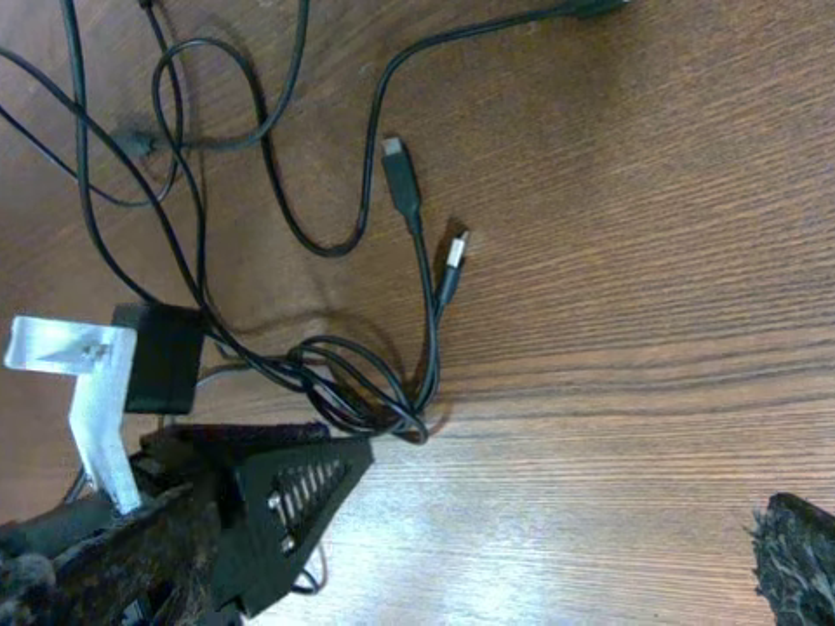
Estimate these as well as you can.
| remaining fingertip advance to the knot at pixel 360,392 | 18 cm. |
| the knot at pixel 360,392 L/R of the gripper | Left. |
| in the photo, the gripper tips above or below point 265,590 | Above. |
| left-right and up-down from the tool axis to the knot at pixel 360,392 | 7 cm left, 9 cm down. |
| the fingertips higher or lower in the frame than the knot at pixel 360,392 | Lower. |
